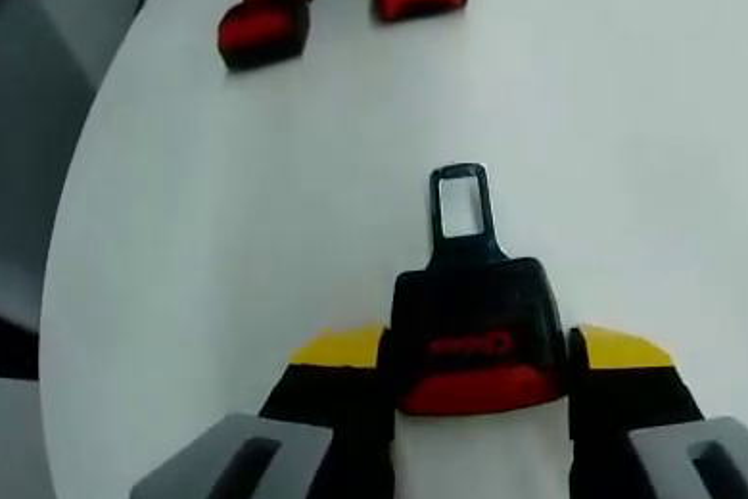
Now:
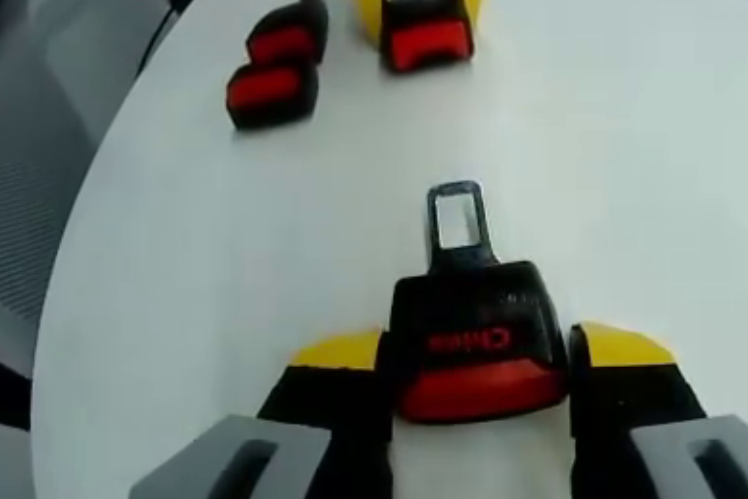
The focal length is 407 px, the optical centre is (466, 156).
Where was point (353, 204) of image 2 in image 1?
[340, 148]
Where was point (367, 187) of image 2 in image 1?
[353, 131]
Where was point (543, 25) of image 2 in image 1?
out of view
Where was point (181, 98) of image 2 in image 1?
[176, 40]
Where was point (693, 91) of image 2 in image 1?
[688, 49]
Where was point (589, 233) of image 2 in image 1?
[566, 188]
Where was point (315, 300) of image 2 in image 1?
[301, 243]
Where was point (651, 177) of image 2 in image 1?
[634, 135]
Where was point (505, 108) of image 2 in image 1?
[494, 54]
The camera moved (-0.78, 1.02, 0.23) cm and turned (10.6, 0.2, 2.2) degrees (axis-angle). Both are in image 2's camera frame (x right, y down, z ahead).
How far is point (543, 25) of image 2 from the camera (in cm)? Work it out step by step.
Match in image 1: out of view, so can't triangulate
Estimated depth ≈ 26.9 cm
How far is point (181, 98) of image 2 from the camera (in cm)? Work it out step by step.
Match in image 1: (176, 40)
Lens distortion: too large to triangulate
Estimated depth ≈ 25.6 cm
